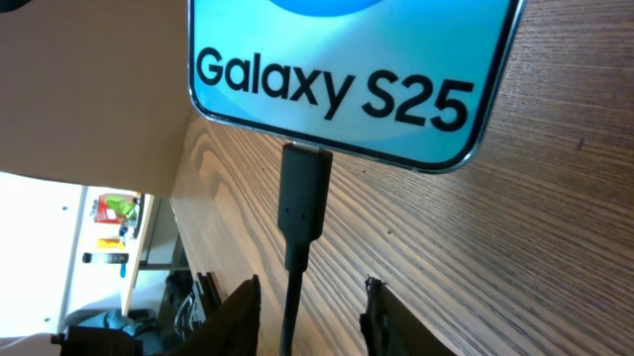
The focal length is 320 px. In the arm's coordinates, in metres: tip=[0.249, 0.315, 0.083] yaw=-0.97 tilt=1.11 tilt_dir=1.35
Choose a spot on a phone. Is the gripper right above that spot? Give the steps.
Phone: pixel (360, 77)
Going straight down, the gripper lands at: (476, 288)
Error right in the image ≈ 0.044 m (measured in the arm's xy plane; from this camera angle, the point appears left of the landing spot)
Error up in the image ≈ 0.043 m
Image right, in the arm's axes = (cos(yaw), sin(yaw)) = (cos(-0.97), sin(-0.97)) = (0.565, -0.825)
Image up, in the arm's axes = (-sin(yaw), cos(yaw)) = (0.825, 0.565)
Move = error right * image right + error up * image up = 0.044 * (0.565, -0.825) + 0.043 * (0.825, 0.565) = (0.060, -0.012) m
Target = tip + move = (0.249, 0.315) + (0.060, -0.012) = (0.309, 0.303) m
Length of the move = sqrt(0.060^2 + (-0.012)^2) = 0.061 m
Lined up (within 0.02 m)? 0.061 >= 0.02, so no
